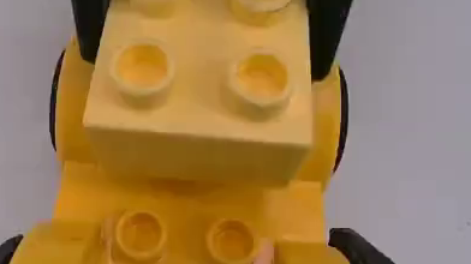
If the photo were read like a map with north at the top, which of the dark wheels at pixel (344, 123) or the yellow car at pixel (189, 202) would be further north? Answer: the dark wheels
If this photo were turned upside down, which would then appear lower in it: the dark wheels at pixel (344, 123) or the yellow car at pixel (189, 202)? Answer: the dark wheels
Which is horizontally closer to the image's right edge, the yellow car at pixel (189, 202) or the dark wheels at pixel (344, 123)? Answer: the dark wheels
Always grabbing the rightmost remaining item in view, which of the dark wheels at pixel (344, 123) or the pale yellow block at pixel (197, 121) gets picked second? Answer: the pale yellow block
